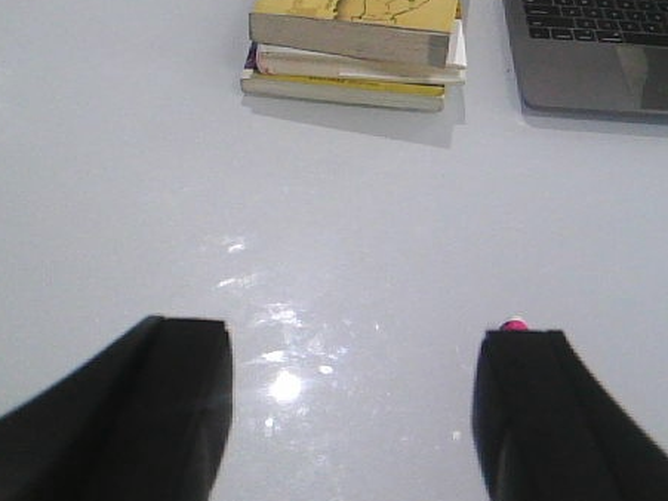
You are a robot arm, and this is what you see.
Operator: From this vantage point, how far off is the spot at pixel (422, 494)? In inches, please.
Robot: about 14.0 inches
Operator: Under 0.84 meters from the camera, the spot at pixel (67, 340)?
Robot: yes
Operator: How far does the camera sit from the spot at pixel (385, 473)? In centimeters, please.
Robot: about 36.1 centimeters
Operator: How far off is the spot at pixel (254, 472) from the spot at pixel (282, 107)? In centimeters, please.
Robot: about 27.8 centimeters
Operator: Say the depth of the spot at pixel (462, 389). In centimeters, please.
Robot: about 39.2 centimeters
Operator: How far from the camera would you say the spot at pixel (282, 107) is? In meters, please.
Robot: about 0.539 meters
